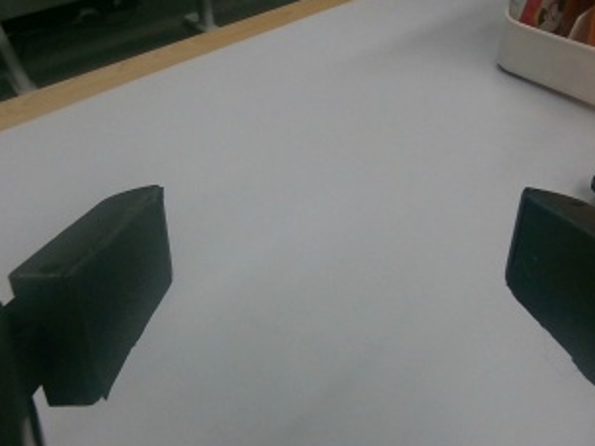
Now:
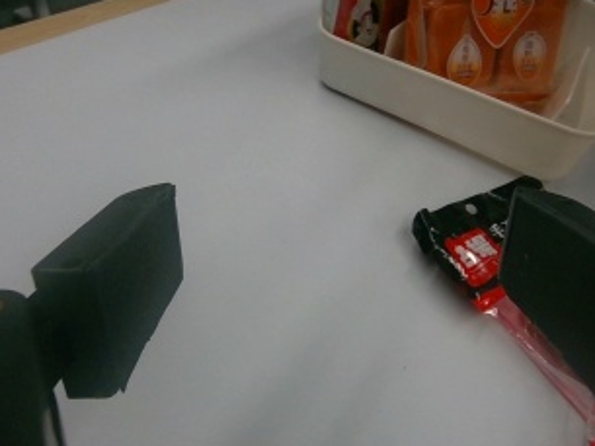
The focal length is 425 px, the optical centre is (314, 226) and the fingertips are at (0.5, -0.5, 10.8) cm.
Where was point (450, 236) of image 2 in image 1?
out of view
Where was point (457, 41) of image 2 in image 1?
out of view
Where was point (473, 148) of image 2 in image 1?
out of view
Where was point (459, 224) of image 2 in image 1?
out of view
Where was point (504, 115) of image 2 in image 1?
out of view
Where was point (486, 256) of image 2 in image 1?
out of view
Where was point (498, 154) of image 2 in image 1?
out of view
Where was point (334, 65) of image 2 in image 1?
[515, 49]
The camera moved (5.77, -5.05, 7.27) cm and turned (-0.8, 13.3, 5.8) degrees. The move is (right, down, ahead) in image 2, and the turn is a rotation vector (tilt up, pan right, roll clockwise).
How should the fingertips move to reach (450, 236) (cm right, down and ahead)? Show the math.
Match in image 1: out of view, so can't triangulate
Depth by eye ≈ 25.6 cm
Right of the camera = (x - centre x) · depth / focal length = (450 - 314) · 25.6 / 425 = 8.2 cm
Down from the camera = (y - centre y) · depth / focal length = (236 - 226) · 25.6 / 425 = 0.6 cm
From the fingertips = (right, down, depth) - fingertips = (8.2, 0.6, 25.6) - (0.5, -0.5, 10.8) = (7.7, 1.1, 14.8) cm
Would the fingertips close on that exact spot? no
